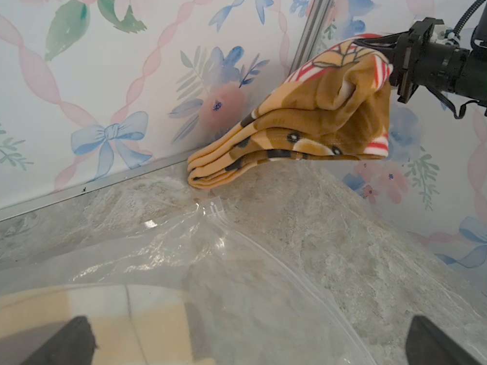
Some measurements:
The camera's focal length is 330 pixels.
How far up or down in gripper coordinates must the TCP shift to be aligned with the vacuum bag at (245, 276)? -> Shift 32.3 cm down.
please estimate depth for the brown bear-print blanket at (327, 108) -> 43.2 cm from the camera.
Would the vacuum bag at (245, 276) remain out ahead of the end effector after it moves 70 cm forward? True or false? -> False.
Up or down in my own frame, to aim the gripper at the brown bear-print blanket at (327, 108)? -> You'd move down.
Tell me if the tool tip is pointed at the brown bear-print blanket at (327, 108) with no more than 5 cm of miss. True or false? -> False.
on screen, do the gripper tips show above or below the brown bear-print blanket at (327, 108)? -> The gripper tips appear below the brown bear-print blanket at (327, 108) in the image.
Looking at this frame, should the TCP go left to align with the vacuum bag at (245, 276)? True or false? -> True.
